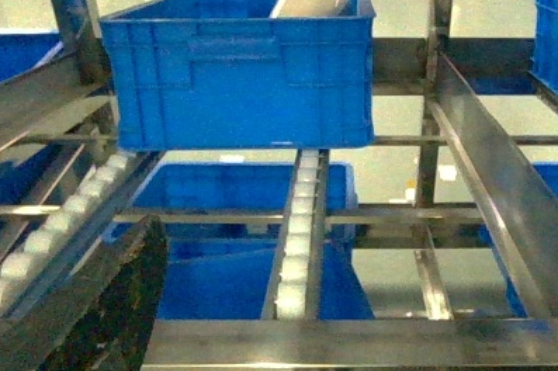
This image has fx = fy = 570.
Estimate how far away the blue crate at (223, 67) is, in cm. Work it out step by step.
Real size: about 29.9 cm
Opposite edges: (115, 69), (372, 66)
Size in the image = sqrt((372 - 115)^2 + (69 - 66)^2) = 257 px
Depth = focal length * real size / size in the image = 570 * 29.9 / 257 = 66.3 cm
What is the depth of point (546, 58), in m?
1.007
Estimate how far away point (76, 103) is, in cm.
99.5
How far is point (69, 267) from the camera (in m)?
0.524
